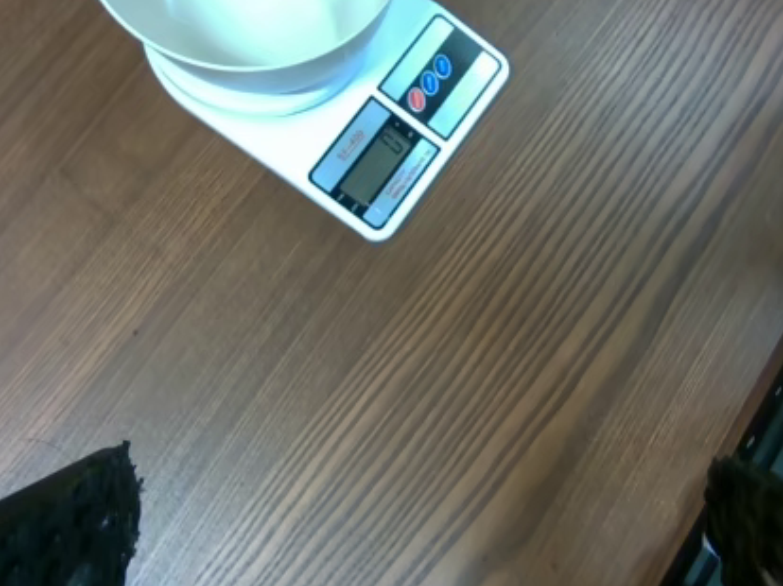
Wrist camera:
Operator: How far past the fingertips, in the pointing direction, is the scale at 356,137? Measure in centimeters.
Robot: 30.4 cm.
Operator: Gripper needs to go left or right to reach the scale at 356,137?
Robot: Left.
